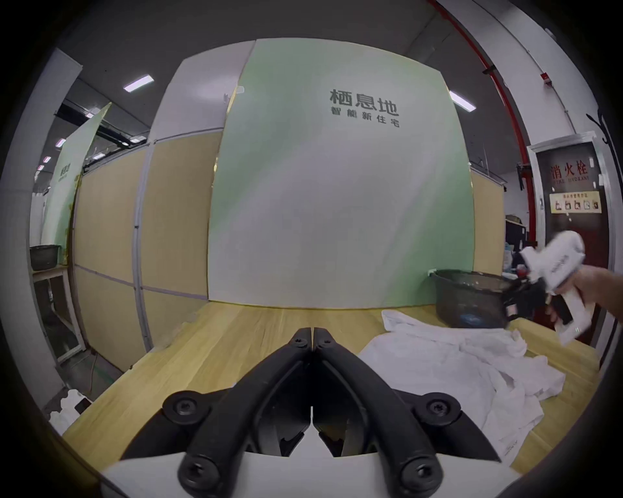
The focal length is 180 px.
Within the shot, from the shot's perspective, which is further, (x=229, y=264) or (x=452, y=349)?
(x=229, y=264)

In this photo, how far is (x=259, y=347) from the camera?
1.222 feet

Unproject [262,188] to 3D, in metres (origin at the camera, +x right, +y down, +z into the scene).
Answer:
(-0.167, -0.207, 0.591)

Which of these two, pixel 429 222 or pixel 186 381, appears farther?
pixel 429 222

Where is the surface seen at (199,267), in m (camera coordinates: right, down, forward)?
(-0.407, 0.066, 0.591)

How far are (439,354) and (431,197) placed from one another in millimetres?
593

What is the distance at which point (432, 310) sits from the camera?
59.5cm

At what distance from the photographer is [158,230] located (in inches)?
22.66

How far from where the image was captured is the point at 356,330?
0.48 m

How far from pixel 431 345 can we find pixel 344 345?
21.1 centimetres

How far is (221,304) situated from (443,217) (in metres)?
0.93

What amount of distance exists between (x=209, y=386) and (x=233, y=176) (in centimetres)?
61.7

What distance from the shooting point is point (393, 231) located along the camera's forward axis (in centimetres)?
62.7

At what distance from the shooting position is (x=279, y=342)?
401 millimetres

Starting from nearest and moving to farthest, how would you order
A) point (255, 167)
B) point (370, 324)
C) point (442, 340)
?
point (442, 340) < point (370, 324) < point (255, 167)

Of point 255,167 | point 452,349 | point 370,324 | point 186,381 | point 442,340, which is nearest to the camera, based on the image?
point 186,381

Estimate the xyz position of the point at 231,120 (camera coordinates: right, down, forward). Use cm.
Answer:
(-31.7, -51.5, 57.0)

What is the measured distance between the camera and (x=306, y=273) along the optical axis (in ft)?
2.01

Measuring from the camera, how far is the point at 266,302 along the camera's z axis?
0.61 meters

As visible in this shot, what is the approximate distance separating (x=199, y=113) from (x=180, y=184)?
1.139 feet

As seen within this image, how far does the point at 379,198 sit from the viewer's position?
0.62 metres

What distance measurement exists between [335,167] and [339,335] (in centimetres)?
53.9
